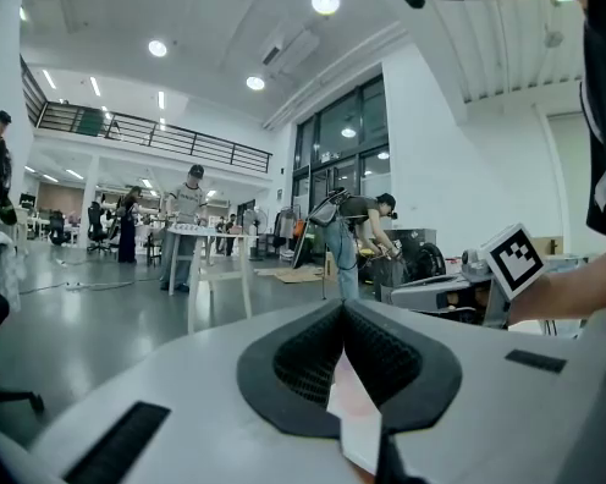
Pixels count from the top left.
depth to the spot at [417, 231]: 1.65 metres
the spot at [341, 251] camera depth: 1.59 metres
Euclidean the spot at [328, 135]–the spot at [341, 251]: 4.14 metres
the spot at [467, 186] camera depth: 1.75 metres
